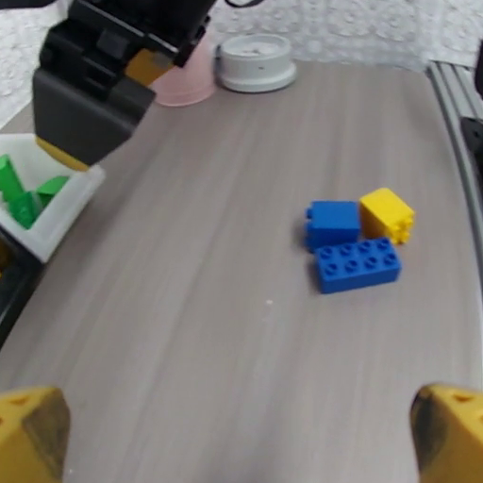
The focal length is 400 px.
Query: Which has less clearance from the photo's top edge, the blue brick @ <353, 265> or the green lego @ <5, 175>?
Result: The green lego
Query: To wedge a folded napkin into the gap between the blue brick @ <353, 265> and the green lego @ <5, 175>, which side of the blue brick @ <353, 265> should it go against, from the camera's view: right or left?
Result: Left
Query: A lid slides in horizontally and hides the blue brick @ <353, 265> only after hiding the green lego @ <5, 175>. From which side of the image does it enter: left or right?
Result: Left
